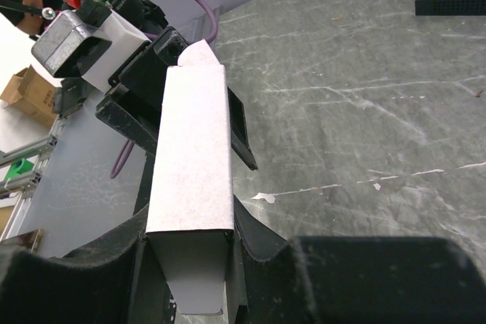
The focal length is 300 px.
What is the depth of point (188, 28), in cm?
76.0
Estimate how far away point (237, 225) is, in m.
0.098
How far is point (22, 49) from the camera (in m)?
2.752
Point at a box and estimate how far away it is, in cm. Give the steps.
Position in the image: (27, 94)
Edge pixels: (24, 112), (44, 79)
Apparent span = sqrt((44 - 24)^2 + (112 - 79)^2) = 39 px
Physical span: about 34.1 cm
Depth = focal length * physical span / apparent span = 300 * 34.1 / 39 = 262.3 cm
